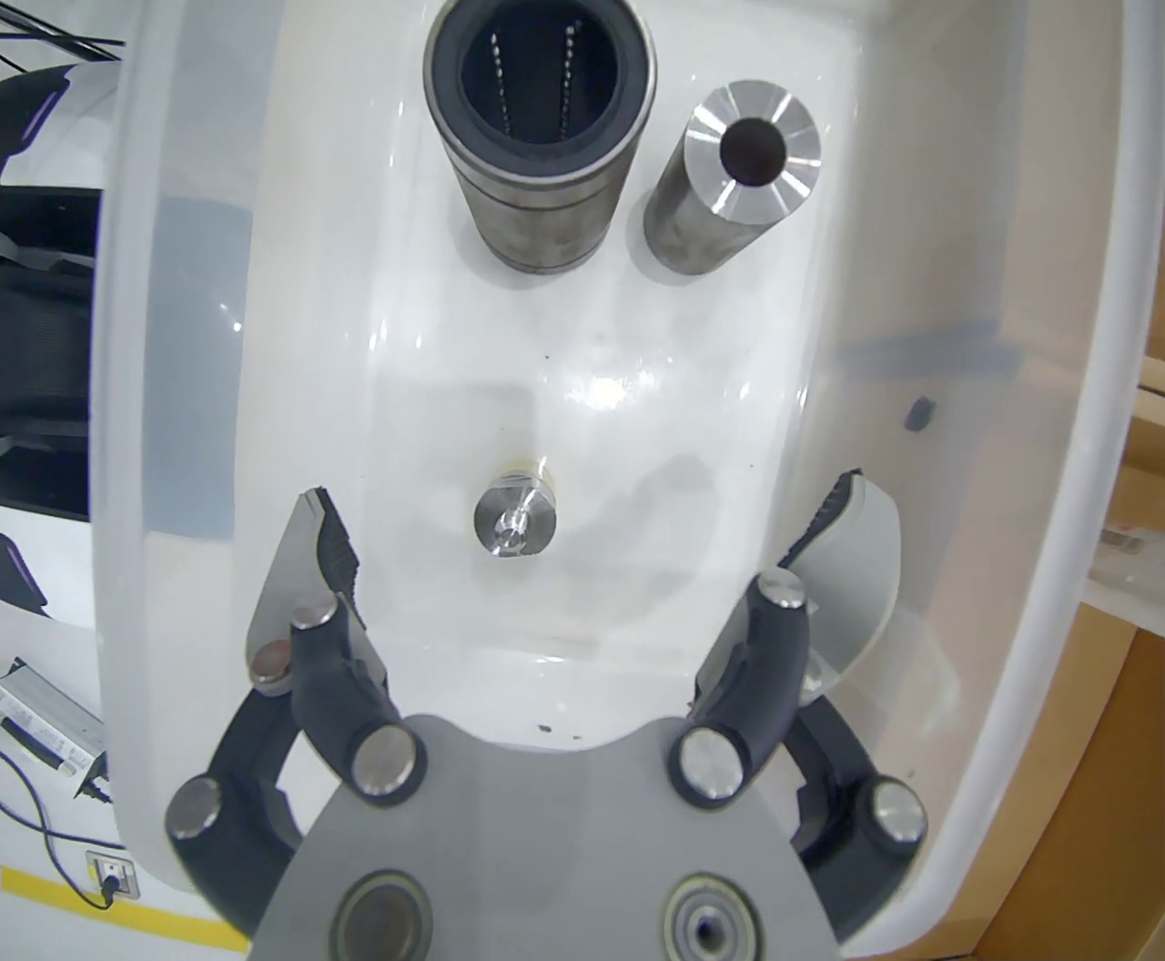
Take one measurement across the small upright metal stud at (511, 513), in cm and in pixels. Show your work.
True size: about 2.5 cm
Opposite edges: (474, 520), (555, 507)
Size in the image = sqrt((555 - 474)^2 + (520 - 507)^2) = 82 px
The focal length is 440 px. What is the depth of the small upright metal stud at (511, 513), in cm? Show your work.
Depth = focal length * true size / size in the image = 440 * 2.5 / 82 = 13.4 cm
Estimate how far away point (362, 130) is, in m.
0.15
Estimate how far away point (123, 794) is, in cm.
8.2
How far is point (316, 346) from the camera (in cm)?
16.2
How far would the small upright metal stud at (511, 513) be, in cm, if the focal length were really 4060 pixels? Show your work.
Depth = focal length * true size / size in the image = 4060 * 2.5 / 82 = 123.8 cm
